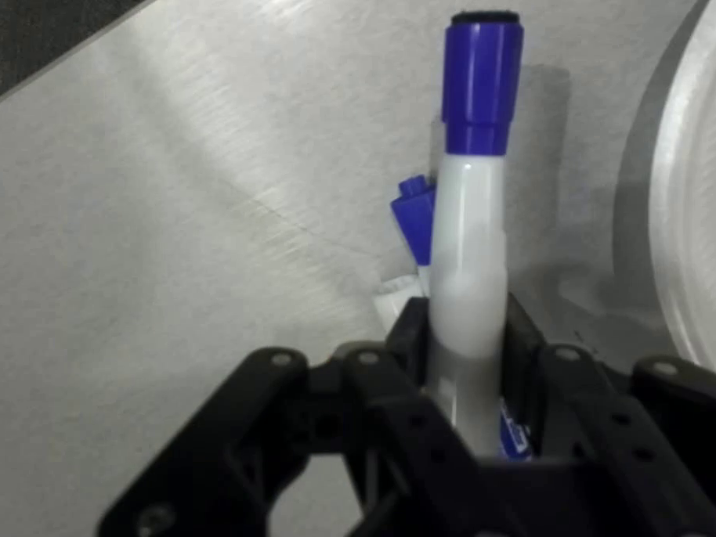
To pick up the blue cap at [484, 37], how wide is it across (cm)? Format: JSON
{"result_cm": 1.8}
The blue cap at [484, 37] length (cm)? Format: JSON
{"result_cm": 3.3}
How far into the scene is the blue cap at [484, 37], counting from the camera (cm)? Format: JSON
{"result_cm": 13.3}
